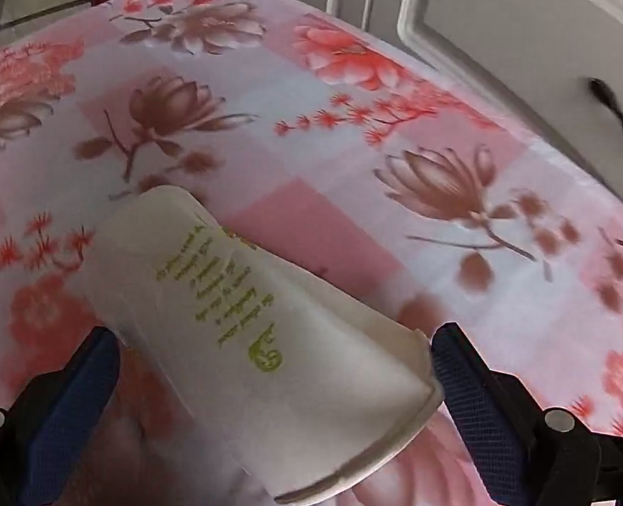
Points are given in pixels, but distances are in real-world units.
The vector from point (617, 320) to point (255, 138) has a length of 17.8 cm.
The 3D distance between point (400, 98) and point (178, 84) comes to 11.6 cm.
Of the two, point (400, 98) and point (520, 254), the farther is point (400, 98).
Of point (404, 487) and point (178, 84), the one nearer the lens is point (404, 487).
